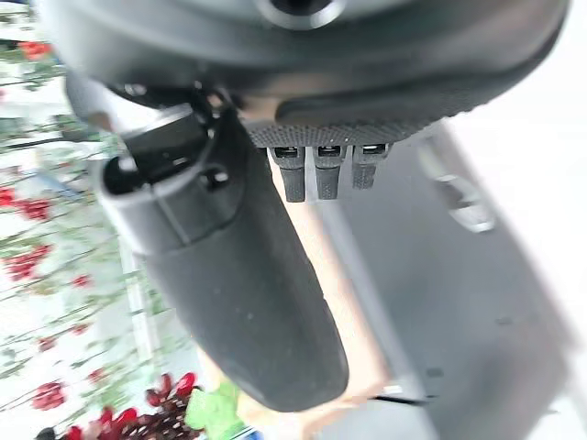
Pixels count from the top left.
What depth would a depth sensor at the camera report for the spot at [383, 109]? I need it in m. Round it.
roughly 0.06 m
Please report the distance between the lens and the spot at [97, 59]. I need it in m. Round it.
roughly 0.05 m
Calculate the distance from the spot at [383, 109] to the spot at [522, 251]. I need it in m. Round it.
roughly 0.62 m
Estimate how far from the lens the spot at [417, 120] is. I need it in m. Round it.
roughly 0.07 m
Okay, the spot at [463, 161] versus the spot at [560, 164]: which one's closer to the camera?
the spot at [560, 164]
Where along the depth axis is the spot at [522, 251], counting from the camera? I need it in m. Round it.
roughly 0.51 m
